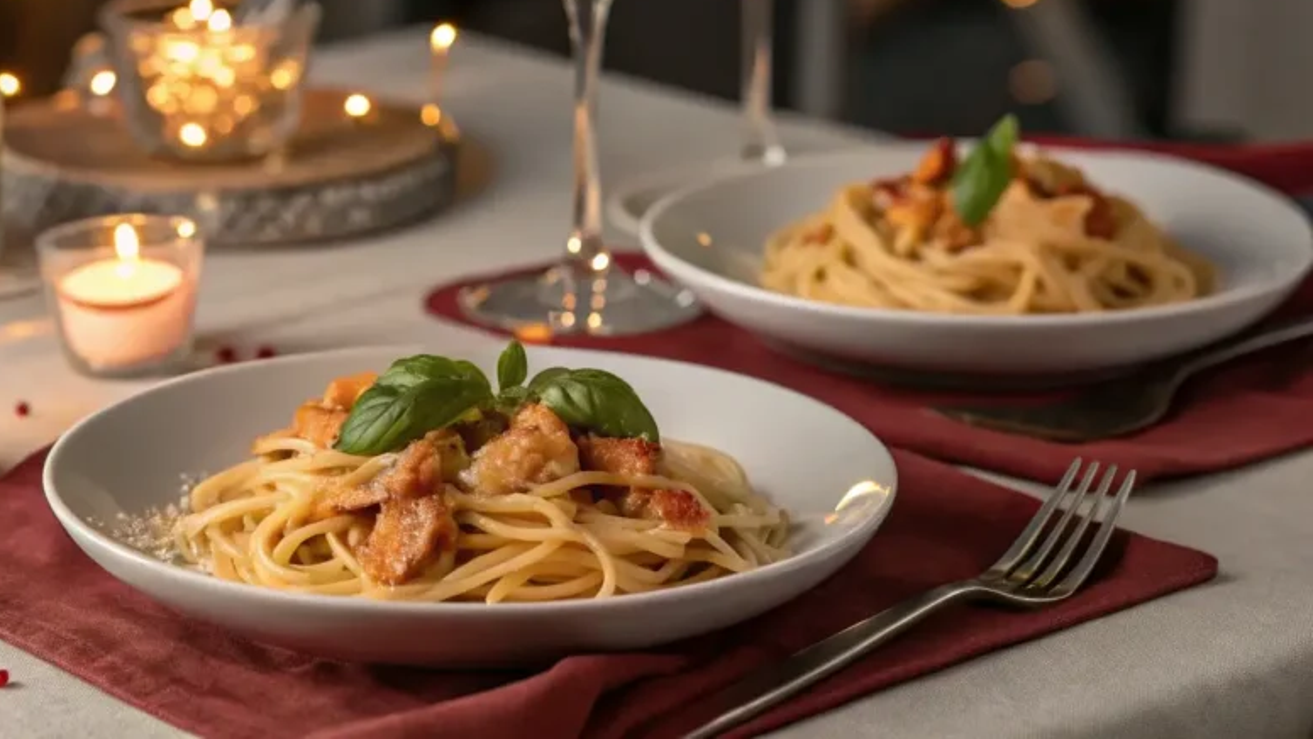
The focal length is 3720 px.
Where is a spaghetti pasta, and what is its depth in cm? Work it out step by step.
Pixel: (480, 516)
Edges: (173, 521), (783, 516)
Apparent size = √((783 - 173)² + (521 - 516)²) = 610 px
Real size ≈ 17.4 cm
Depth = focal length × real size / apparent size = 3720 × 17.4 / 610 = 106.1 cm
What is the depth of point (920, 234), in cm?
133.6
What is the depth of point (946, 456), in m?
1.205
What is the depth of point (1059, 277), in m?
1.300
